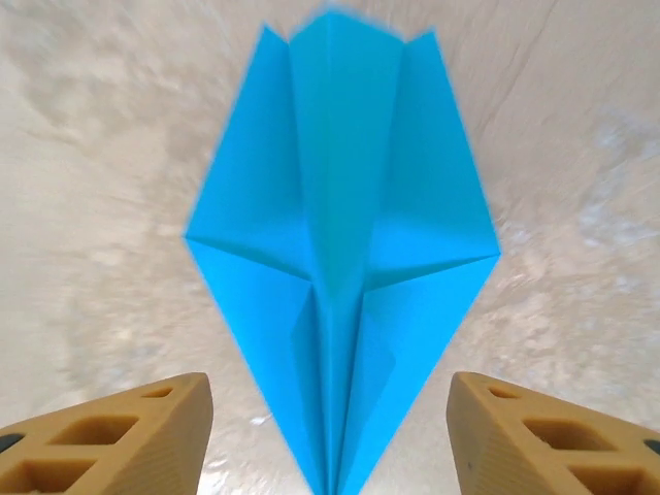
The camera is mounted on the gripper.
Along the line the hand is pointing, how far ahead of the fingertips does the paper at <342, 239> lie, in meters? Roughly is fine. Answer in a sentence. Counting only the direction the gripper points, the paper at <342, 239> is ahead of the jaw tips by 0.08 meters.
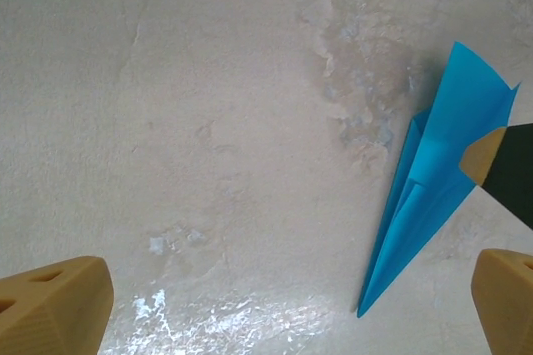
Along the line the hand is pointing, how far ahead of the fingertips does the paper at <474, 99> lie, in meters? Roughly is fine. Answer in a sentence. Counting only the direction the gripper points, the paper at <474, 99> is ahead of the jaw tips by 0.20 meters.
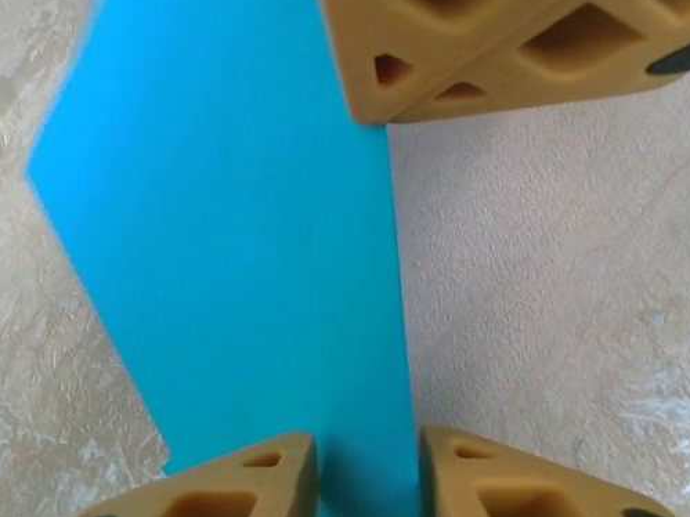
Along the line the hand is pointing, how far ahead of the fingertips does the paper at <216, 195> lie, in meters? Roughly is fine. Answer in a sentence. Counting only the direction the gripper points, the paper at <216, 195> is ahead of the jaw tips by 0.08 meters.
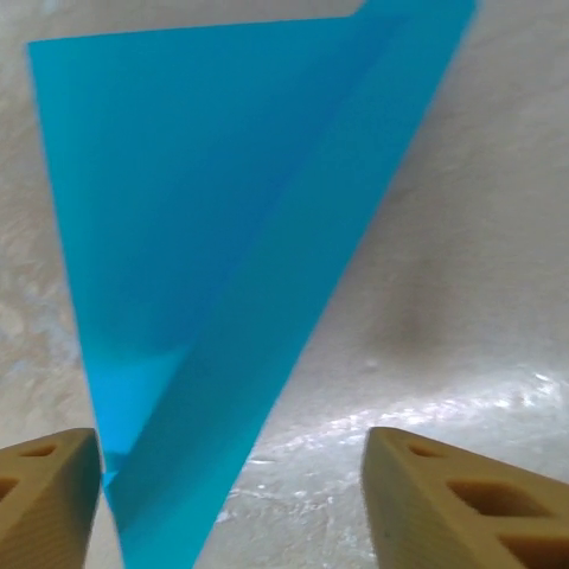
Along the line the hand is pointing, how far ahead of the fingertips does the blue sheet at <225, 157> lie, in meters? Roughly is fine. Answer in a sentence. Counting only the direction the gripper points, the blue sheet at <225, 157> is ahead of the jaw tips by 0.04 meters.
